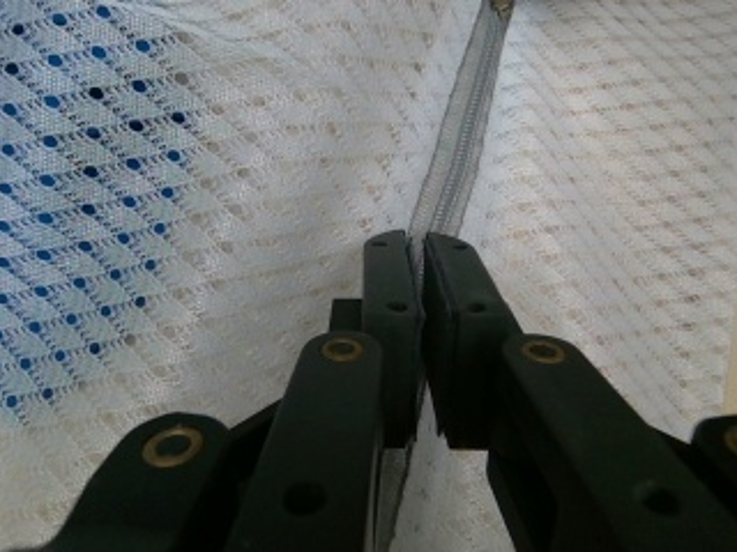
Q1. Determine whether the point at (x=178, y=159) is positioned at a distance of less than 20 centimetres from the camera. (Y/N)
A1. Y.

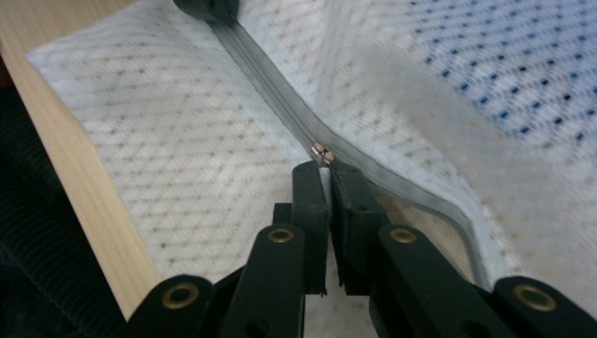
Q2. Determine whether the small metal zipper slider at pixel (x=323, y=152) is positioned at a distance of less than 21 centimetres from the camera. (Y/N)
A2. Y.

